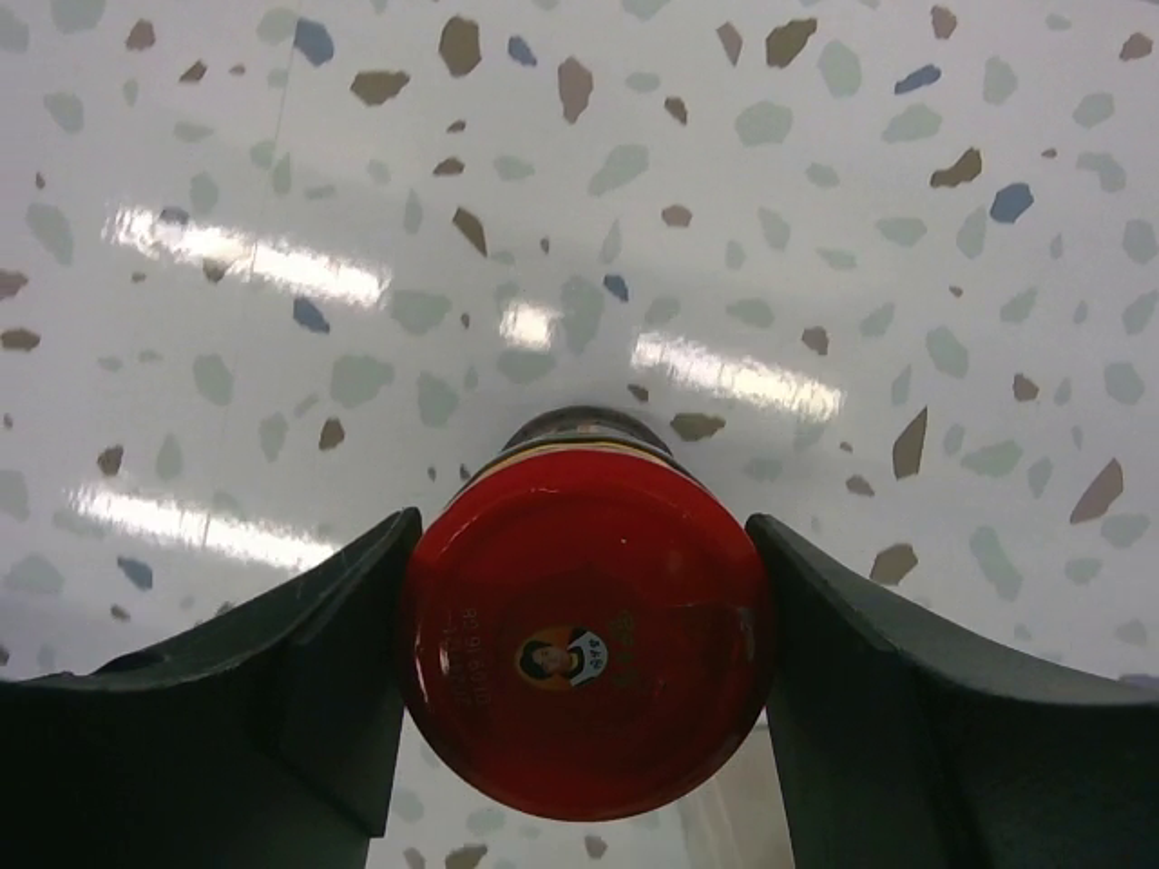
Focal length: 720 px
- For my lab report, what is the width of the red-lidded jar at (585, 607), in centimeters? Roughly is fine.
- 6 centimeters.
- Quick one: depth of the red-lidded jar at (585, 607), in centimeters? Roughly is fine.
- 11 centimeters.
